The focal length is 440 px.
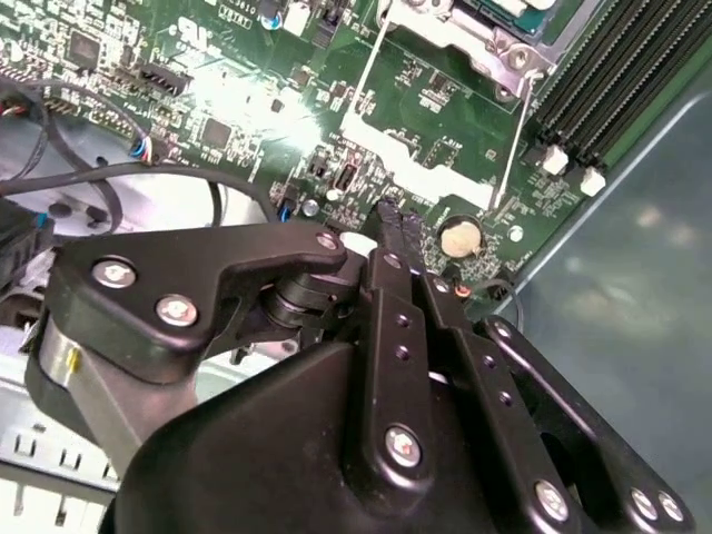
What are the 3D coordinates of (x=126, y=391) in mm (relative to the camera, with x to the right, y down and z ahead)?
(-35, 19, 66)

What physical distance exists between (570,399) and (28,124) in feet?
0.820

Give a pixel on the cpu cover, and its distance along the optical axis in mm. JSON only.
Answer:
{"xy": [435, 23], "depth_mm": 163}

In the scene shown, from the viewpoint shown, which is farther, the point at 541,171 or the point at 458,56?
the point at 541,171

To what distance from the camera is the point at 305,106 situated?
18.6 cm

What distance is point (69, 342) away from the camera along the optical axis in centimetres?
6.9

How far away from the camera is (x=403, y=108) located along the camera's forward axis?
18.5 centimetres

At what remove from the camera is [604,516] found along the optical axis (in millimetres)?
79

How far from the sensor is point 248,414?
6.3 cm

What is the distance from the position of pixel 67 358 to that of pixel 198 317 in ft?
0.073

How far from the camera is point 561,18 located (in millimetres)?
163

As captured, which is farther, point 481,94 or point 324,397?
point 481,94

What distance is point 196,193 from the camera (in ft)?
0.735

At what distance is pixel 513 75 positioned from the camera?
17.3cm

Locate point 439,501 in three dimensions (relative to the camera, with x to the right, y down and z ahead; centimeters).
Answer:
(1.3, 3.5, 6.5)

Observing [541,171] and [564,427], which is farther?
[541,171]

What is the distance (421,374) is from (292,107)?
142mm

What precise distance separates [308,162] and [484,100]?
3.14 inches
